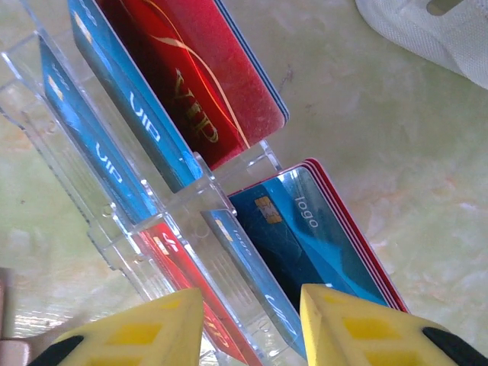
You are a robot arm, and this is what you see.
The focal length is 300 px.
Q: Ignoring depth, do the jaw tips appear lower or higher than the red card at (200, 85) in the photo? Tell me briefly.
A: In the photo, the jaw tips appear lower than the red card at (200, 85).
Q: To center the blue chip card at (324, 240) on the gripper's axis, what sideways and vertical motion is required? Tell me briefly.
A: Correction is 2.4 cm right and 1.5 cm up.
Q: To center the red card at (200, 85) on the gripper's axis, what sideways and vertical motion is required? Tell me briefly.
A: Correction is 1.8 cm left and 6.0 cm up.
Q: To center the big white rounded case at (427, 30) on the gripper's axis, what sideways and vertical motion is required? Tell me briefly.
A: Correction is 10.8 cm right and 8.1 cm up.
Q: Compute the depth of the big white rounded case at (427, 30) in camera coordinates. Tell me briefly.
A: Its depth is about 17.7 cm.
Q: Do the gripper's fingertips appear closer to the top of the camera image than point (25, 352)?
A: Yes.
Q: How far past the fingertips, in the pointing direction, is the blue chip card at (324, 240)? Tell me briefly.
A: 1.1 cm along the approach axis.
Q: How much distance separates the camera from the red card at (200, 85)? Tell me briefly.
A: I'd estimate 10.3 cm.
